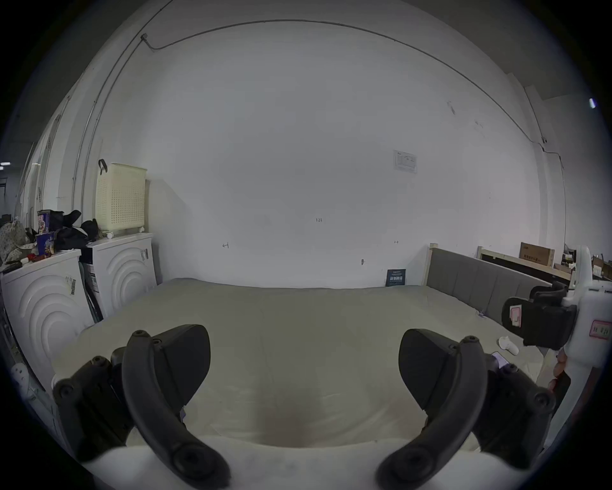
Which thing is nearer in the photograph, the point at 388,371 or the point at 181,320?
the point at 388,371

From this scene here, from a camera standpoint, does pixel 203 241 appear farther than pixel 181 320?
Yes

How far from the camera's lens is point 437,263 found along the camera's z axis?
113.7 centimetres

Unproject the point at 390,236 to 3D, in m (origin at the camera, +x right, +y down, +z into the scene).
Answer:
(0.624, -0.067, 1.255)

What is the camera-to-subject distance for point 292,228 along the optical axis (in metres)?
1.200

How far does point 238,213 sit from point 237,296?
547 millimetres

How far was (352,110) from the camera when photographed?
1.090 metres

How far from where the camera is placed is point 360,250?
4.113 ft

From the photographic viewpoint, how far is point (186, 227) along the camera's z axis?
1.145m

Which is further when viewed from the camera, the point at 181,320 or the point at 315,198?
the point at 315,198

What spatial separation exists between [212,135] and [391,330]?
5.402 ft

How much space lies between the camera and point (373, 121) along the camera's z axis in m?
1.110

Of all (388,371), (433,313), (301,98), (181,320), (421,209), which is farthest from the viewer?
(421,209)

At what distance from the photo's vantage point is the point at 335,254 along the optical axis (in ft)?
4.081

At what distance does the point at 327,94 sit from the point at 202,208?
125.8 cm

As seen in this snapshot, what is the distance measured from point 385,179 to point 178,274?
1.744 metres

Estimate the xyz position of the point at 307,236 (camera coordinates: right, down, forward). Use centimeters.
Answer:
(0.7, -6.5, 121.4)

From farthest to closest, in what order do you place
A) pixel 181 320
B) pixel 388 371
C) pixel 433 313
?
pixel 433 313 → pixel 181 320 → pixel 388 371

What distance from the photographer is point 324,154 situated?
1.139 meters

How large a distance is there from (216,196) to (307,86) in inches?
42.79

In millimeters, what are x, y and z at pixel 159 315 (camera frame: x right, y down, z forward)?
(-696, 330, 632)

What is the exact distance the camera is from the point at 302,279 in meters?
1.250

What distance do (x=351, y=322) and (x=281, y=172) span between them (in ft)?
3.265
